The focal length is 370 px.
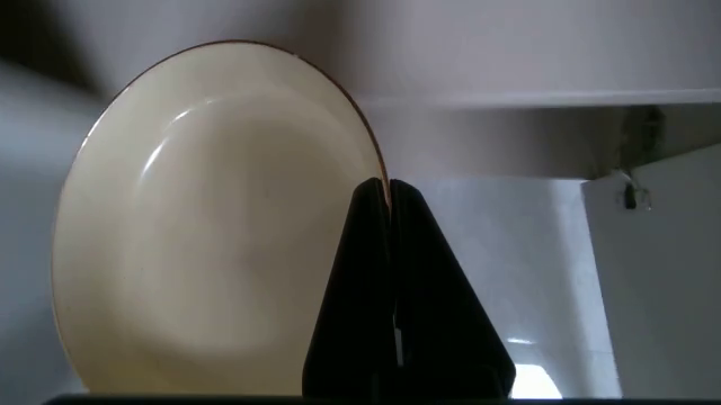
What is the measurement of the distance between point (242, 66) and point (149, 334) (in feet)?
0.387

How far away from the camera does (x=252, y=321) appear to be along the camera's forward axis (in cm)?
15.6

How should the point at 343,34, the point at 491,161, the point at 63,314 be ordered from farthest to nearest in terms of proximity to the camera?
the point at 491,161, the point at 343,34, the point at 63,314

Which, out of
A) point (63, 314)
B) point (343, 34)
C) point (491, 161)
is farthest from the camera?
point (491, 161)

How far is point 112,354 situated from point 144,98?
4.17 inches

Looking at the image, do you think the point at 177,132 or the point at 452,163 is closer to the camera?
the point at 177,132

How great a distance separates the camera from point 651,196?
0.858 ft

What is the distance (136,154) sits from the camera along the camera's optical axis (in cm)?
16.3

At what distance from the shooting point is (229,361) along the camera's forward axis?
0.152 m

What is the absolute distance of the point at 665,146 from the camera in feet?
0.806

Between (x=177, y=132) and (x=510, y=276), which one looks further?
(x=510, y=276)

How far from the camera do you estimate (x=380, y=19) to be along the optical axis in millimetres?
202

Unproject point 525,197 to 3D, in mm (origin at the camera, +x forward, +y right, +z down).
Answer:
(534, 241, -5)

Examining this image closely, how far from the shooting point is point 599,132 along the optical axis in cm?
34.4

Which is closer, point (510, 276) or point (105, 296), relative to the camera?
point (105, 296)

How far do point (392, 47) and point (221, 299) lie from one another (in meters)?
0.158

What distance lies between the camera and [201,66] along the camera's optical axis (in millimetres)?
151

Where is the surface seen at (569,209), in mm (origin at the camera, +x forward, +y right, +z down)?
(519, 297, 12)

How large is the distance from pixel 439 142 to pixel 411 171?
49 mm

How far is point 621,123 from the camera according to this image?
0.299 meters

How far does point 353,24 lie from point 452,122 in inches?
10.47

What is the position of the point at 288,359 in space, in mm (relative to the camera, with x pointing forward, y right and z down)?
(148, -28, 64)

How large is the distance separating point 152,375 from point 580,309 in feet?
1.767
